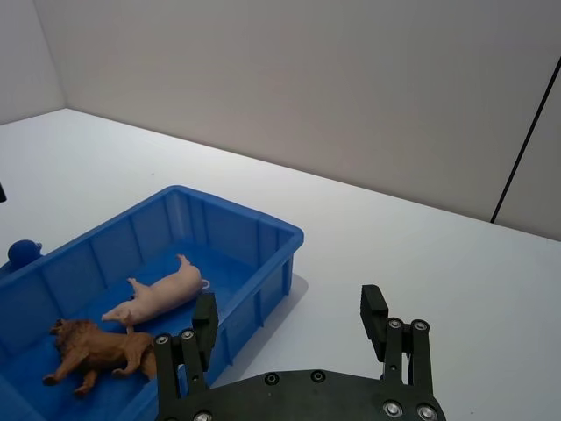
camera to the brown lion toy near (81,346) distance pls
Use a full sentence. Along the camera's viewing axis, the brown lion toy near (81,346) is 26.8 cm out.
